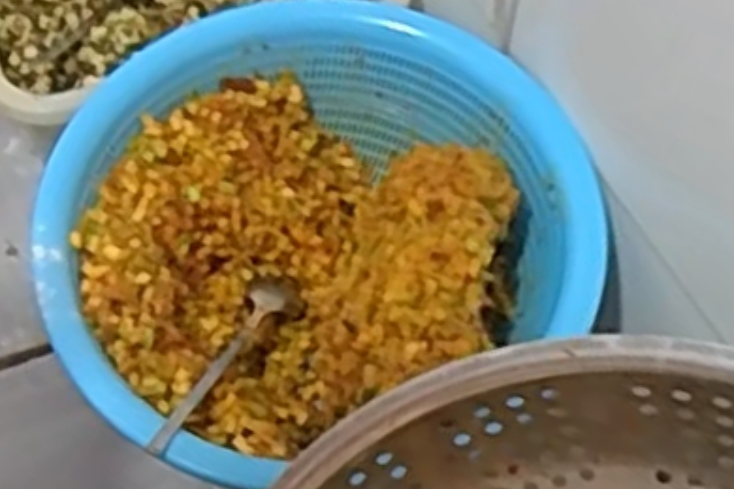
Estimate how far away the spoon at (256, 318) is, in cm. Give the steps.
Edges: (289, 284), (147, 447)
Real span across the view ≈ 12.8 cm
Apparent span = √((289 - 147)² + (447 - 284)²) = 216 px
Focal length ≈ 1160 px
Distance = focal length × real span / apparent span = 1160 × 12.8 / 216 = 68.7 cm
